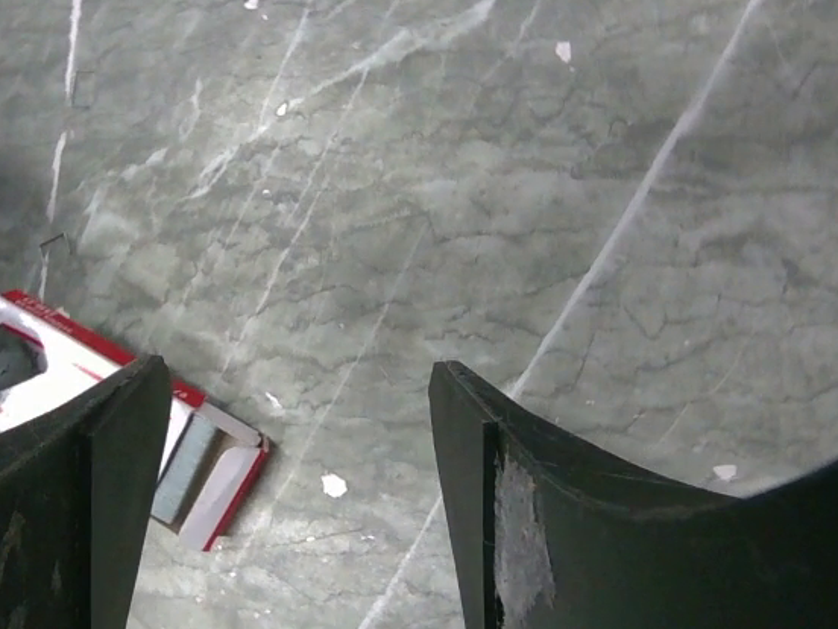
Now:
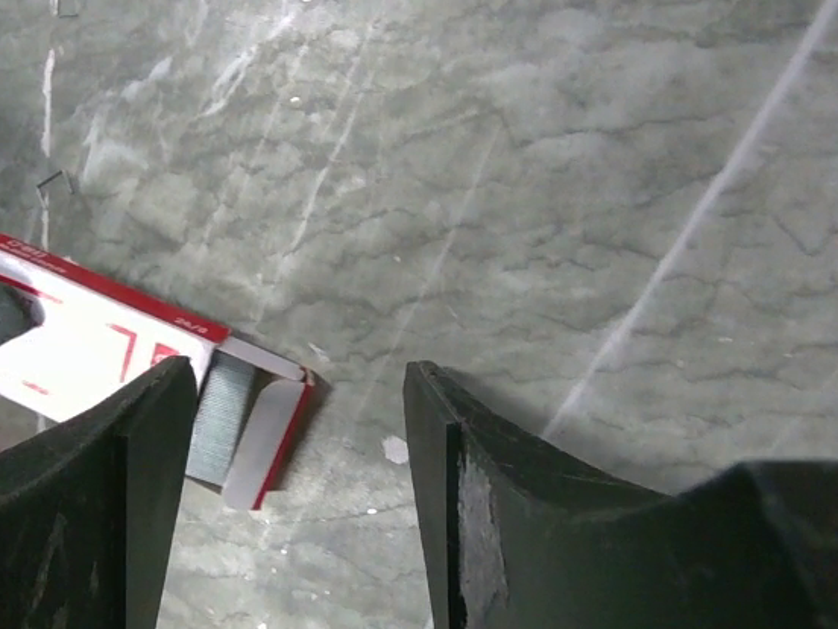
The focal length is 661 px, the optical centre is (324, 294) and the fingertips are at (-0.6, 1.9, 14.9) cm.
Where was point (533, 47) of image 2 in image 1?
[453, 167]
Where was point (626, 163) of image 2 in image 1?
[519, 260]
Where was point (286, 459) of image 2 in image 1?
[240, 491]
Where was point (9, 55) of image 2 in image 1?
[25, 133]
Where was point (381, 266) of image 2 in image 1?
[328, 331]
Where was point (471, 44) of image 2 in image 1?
[406, 161]
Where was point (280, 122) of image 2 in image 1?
[252, 208]
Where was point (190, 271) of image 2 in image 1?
[168, 326]
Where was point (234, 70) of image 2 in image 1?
[218, 164]
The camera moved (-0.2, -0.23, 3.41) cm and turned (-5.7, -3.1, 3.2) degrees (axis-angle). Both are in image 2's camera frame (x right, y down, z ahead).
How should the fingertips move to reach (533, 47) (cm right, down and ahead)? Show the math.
Same point in image 1: (453, 167)
Lens distortion: small
Without the rotation = (453, 167) rotated by (5.7, 3.1, -3.2) degrees = (485, 87)
Shift in x = 485 - 533 = -48 px
Pixels from centre = 485 - 324 = 161 px
Depth = (focal length * move right - pixels from centre * move ahead) / shift = (661 * (-0.2) - 161 * 3.41) / (-48) = (-132.2 - 549.01) / (-48) = -681.21 / (-48) = 14.2 cm
Right of the camera = (x - centre x) * depth / focal length = (533 - 324) * 14.2 / 661 = 4.5 cm
Down from the camera = (y - centre y) * depth / focal length = (47 - 294) * 14.2 / 661 = -5.3 cm
Offset = (right, down, depth) - fingertips = (4.5, -5.3, 14.2) - (-0.6, 1.9, 14.9) = (5.1, -7.2, -0.7) cm
If I closed now, would that point be between the fingertips? no
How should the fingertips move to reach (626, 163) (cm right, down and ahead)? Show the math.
Same point in image 1: (519, 260)
Lens distortion: small
Without the rotation = (519, 260) rotated by (5.7, 3.1, -3.2) degrees = (557, 180)
Shift in x = 557 - 626 = -69 px
Pixels from centre = 557 - 324 = 233 px
Depth = (focal length * move right - pixels from centre * move ahead) / shift = (661 * (-0.2) - 233 * 3.41) / (-69) = (-132.2 - 794.53) / (-69) = -926.73 / (-69) = 13.4 cm
Right of the camera = (x - centre x) * depth / focal length = (626 - 324) * 13.4 / 661 = 6.1 cm
Down from the camera = (y - centre y) * depth / focal length = (163 - 294) * 13.4 / 661 = -2.7 cm
Offset = (right, down, depth) - fingertips = (6.1, -2.7, 13.4) - (-0.6, 1.9, 14.9) = (6.7, -4.6, -1.5) cm
If I closed now, would that point be between the fingertips? no
